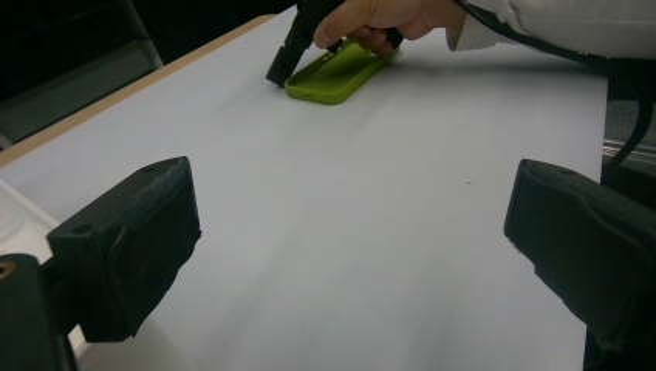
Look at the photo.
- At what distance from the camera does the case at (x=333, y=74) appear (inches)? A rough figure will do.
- Approximately 15 inches.
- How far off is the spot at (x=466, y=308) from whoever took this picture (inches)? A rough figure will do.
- Approximately 7 inches.
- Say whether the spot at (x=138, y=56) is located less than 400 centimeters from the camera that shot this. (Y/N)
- Y.
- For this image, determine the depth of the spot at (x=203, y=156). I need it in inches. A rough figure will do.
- Approximately 12 inches.
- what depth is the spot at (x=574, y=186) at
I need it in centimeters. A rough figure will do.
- Approximately 7 centimeters.
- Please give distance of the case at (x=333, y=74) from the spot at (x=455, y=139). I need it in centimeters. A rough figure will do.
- Approximately 17 centimeters.
